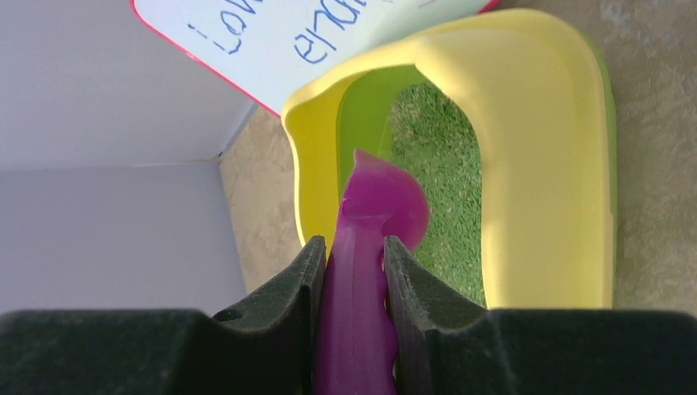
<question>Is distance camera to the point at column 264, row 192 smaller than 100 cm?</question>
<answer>Yes.</answer>
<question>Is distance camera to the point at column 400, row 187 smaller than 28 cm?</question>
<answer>Yes.</answer>
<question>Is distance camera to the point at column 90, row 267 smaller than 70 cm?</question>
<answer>No.</answer>
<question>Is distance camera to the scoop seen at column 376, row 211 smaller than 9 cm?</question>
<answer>No.</answer>
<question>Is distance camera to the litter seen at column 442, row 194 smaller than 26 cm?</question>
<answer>No.</answer>
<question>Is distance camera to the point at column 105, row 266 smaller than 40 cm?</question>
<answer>No.</answer>
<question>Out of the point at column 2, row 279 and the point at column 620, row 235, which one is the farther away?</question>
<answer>point at column 2, row 279</answer>
